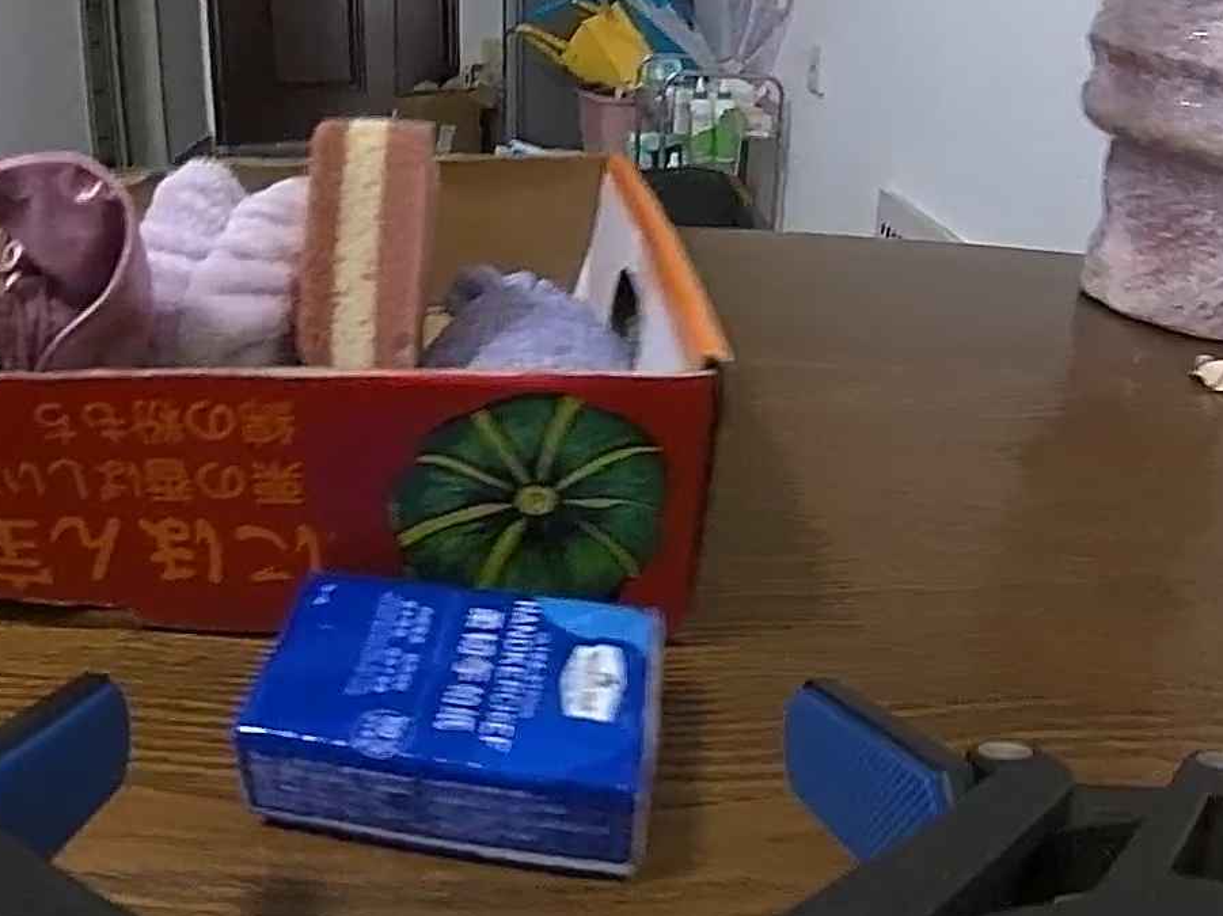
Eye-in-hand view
[request] If the aim is to nudge the sponge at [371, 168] so it ends up nearer the purple scrunchie, should the gripper contact the sponge on its right or left side from the camera's perspective?
[reply] right
[request] If you edit the photo so the purple scrunchie and the sponge trade places, would the sponge then be on the right or left of the purple scrunchie?
[reply] left
[request] When handing tools across in bottom-to-top image order, which of the vase or the purple scrunchie passes over last?
[reply] the vase
[request] If fog creeps into the image from the top edge, which of the purple scrunchie or the vase is swallowed first?
[reply] the vase
[request] With columns numbered from the left edge, is the column shift that would bring the vase to the centre negative or positive?
[reply] negative
